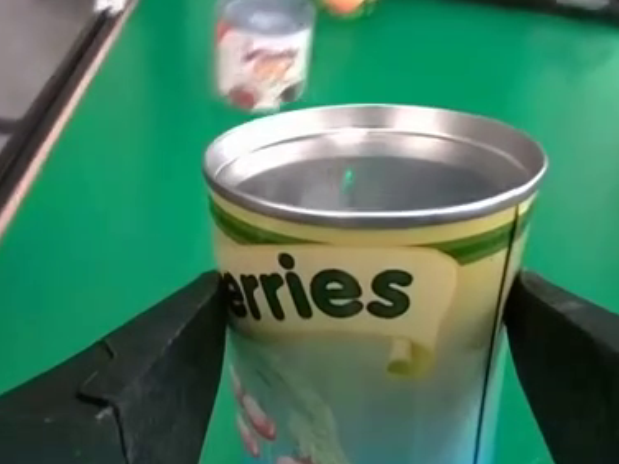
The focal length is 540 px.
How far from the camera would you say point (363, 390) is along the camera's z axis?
8.9 centimetres

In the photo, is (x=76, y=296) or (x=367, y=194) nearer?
(x=367, y=194)

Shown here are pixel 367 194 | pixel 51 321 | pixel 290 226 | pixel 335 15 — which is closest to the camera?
pixel 290 226

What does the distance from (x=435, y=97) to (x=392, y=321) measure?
13.95 inches

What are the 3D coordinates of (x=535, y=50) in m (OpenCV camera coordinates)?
(0.209, -0.168, 0.479)

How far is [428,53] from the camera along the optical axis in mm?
450

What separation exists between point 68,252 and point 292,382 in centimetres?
22.0

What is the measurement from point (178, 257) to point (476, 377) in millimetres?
213

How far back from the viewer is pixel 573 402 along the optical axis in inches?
3.23

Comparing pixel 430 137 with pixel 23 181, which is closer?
pixel 430 137

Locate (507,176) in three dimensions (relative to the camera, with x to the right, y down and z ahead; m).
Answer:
(0.037, -0.010, 0.099)

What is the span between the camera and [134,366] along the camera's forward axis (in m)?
0.07

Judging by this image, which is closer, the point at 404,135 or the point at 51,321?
the point at 404,135

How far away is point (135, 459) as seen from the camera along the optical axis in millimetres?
67

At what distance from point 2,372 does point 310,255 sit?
0.21m

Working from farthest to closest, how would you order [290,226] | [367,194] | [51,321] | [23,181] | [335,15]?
[335,15] → [23,181] → [51,321] → [367,194] → [290,226]

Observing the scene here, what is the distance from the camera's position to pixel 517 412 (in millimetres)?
246

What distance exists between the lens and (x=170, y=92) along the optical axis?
14.69 inches

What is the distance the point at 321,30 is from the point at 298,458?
1.362ft

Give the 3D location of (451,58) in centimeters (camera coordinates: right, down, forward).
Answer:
(12.3, -15.0, 45.1)

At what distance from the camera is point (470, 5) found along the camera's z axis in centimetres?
52.4

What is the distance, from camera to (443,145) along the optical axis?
11.3 centimetres
